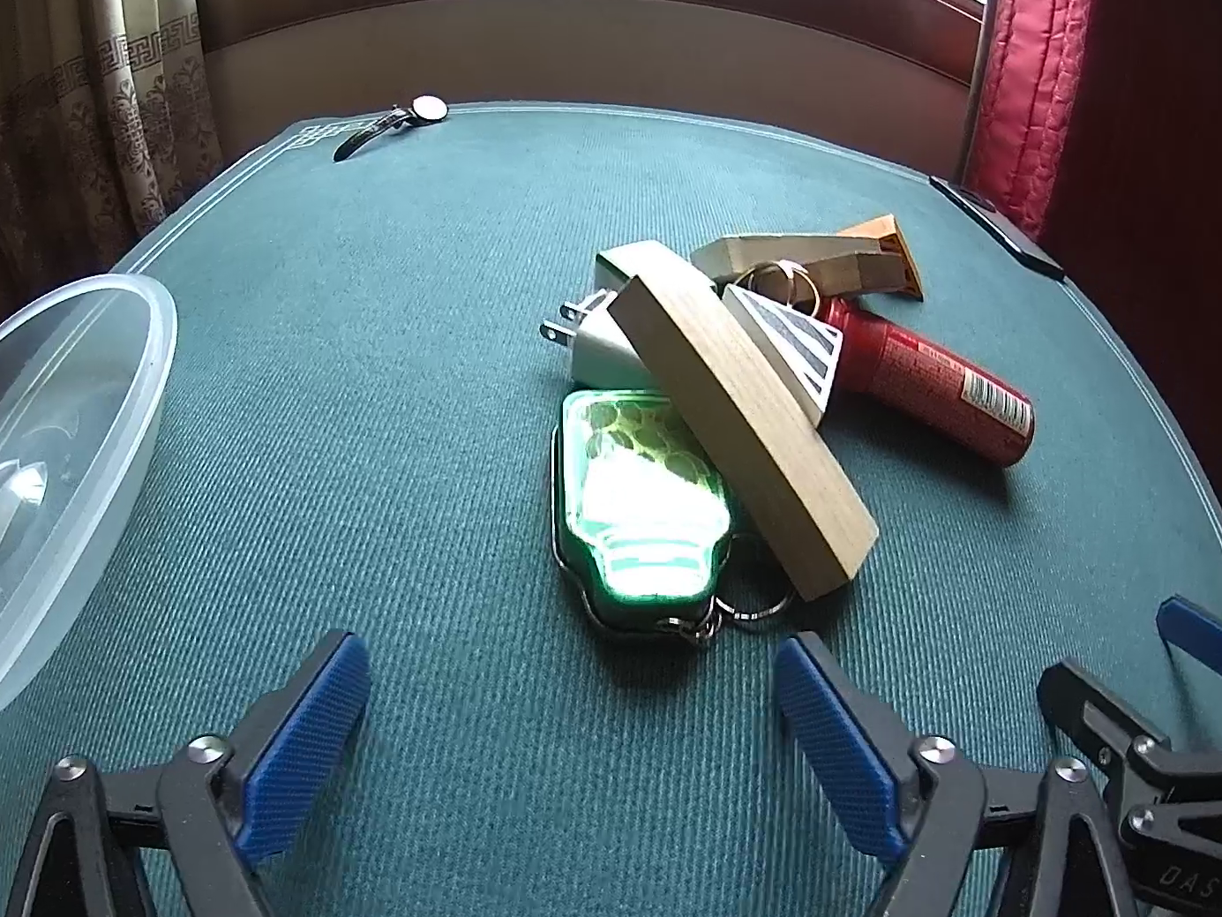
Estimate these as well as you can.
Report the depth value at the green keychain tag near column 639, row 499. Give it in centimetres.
11.9 cm
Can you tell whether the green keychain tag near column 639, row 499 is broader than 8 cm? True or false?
false
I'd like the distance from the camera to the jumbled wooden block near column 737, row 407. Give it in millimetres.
119 mm
